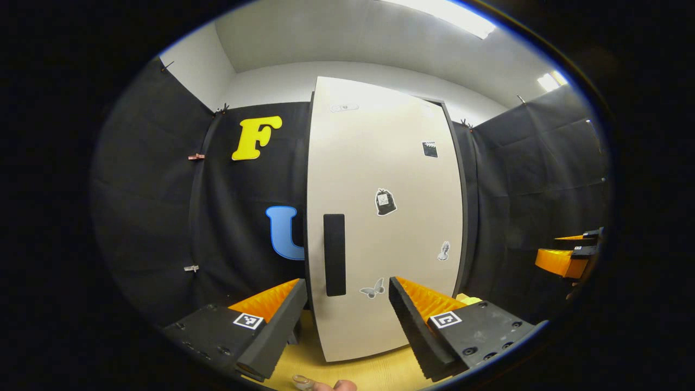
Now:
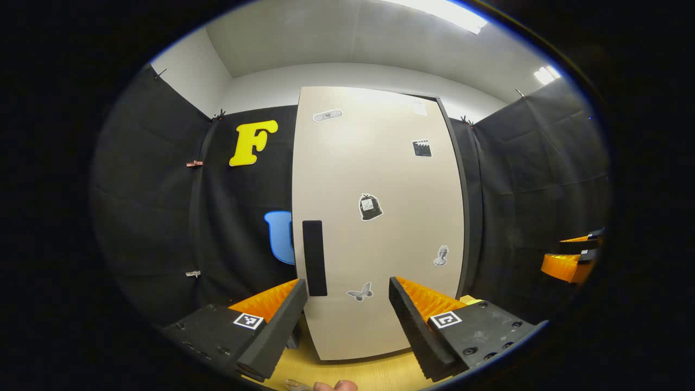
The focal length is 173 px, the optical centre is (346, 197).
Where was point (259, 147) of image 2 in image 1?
[263, 143]
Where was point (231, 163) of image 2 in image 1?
[234, 157]
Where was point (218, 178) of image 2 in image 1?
[220, 172]
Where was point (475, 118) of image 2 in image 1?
[474, 122]
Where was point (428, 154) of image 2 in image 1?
[434, 155]
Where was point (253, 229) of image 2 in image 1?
[254, 224]
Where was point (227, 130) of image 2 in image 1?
[230, 124]
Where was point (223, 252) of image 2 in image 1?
[223, 247]
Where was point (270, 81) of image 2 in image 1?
[274, 77]
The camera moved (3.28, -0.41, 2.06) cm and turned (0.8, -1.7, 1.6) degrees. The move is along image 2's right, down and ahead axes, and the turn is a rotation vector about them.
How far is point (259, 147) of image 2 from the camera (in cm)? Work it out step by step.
Match in image 1: (263, 143)
Lens distortion: too large to triangulate
Depth by eye ≈ 85.4 cm
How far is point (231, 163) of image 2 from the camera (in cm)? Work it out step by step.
Match in image 1: (234, 157)
Lens distortion: too large to triangulate
Depth by eye ≈ 82.1 cm
